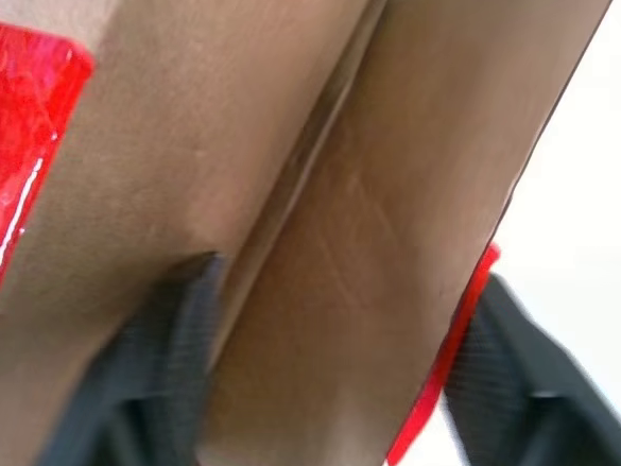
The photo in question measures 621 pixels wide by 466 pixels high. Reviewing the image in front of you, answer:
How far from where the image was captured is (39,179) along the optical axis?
5.9cm

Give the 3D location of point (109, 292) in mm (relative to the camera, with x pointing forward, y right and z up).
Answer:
(78, -38, -11)

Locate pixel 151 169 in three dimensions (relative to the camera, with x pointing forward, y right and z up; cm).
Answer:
(7.2, -2.8, 1.1)

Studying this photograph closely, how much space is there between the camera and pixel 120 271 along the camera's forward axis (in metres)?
0.077

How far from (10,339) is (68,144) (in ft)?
0.109

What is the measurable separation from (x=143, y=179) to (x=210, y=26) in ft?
0.094

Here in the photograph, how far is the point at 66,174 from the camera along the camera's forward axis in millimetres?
61

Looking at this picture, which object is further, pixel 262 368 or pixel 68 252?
pixel 262 368

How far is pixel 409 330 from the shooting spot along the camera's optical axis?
0.076 metres

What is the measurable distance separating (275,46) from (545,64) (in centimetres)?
5.0

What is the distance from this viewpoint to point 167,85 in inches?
2.66

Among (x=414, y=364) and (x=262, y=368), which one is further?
(x=262, y=368)

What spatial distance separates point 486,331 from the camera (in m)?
0.069

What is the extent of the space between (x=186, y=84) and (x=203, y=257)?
0.042 meters

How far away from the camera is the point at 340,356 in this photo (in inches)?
3.38

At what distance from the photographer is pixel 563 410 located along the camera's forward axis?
0.064 metres

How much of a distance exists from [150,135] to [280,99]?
3.7 cm

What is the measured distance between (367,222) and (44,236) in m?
0.058

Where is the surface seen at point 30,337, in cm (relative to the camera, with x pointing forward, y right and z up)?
(6.8, -4.7, -1.7)

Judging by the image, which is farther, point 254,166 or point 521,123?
point 254,166

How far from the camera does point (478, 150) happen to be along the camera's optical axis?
75 millimetres
